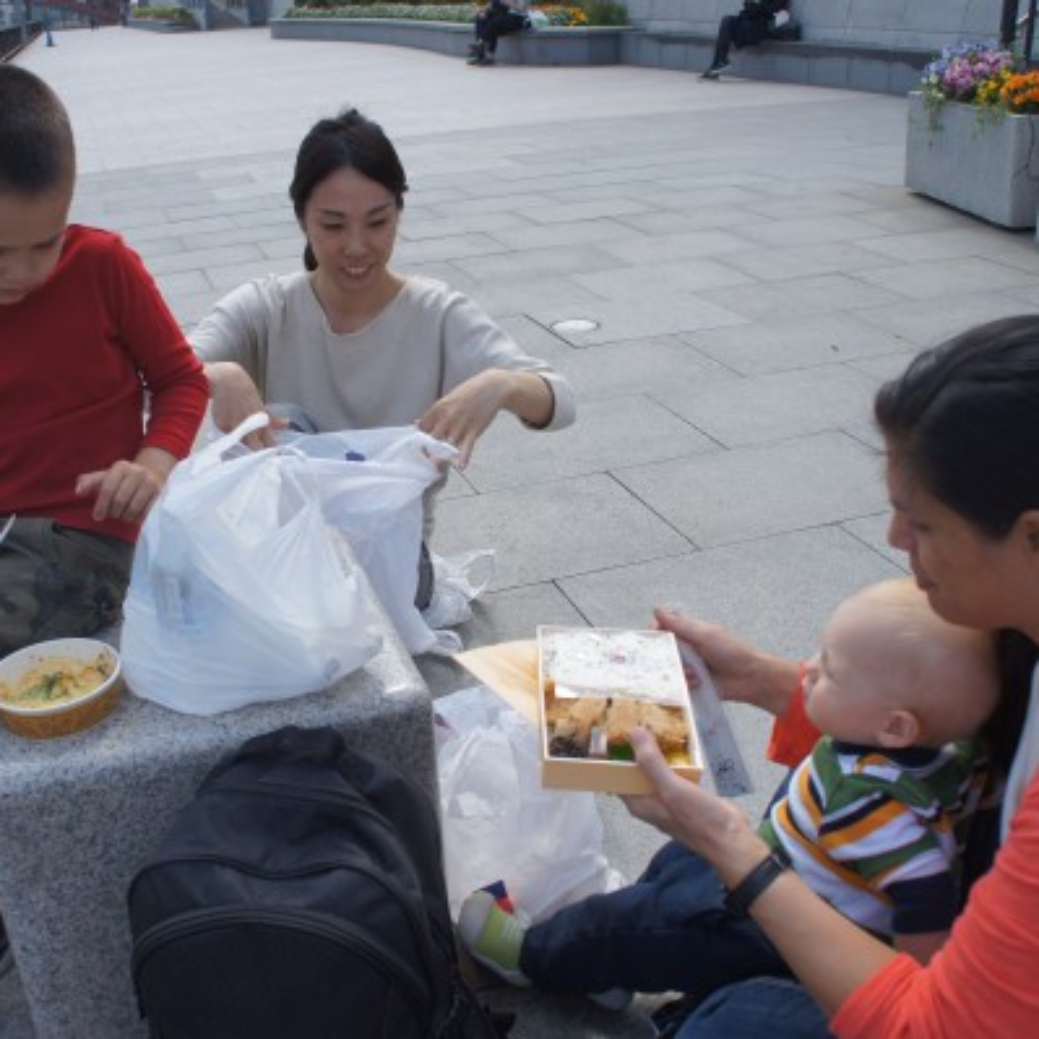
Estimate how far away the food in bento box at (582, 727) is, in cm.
168.4
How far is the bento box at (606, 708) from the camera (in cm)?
171.8
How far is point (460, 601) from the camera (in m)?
3.40
